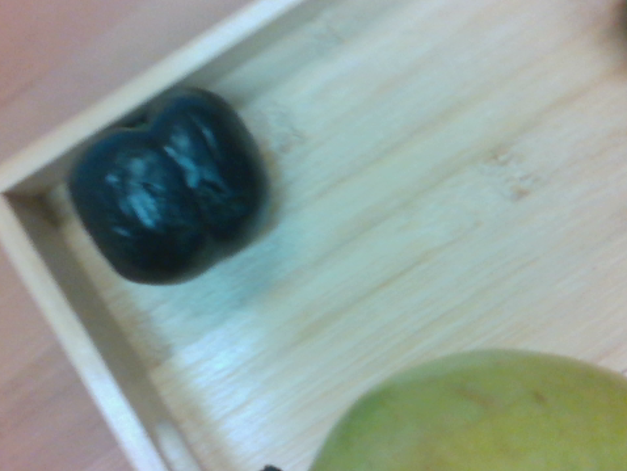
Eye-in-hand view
At what distance from the camera does the small blackish fruit at <172, 184> appear?
A. 361 mm
B. 236 mm
Answer: B. 236 mm
How far off is the small blackish fruit at <172, 184> from the point at <352, 67>?
A. 85 mm
B. 18 mm
C. 40 mm
Answer: A. 85 mm
the depth at the point at <352, 67>?
A. 174 mm
B. 282 mm
Answer: B. 282 mm
Quick sanity check: the point at <175, 190> more than 510 mm out from the camera?
A. No
B. Yes
Answer: A. No
Verify: the point at <312, 158> has smaller depth from the camera than the point at <110, 163>.
A. No
B. Yes
Answer: A. No
Check which of the point at <219, 159> and the point at <445, 160> is farther from the camera.
A. the point at <219, 159>
B. the point at <445, 160>
Answer: B. the point at <445, 160>
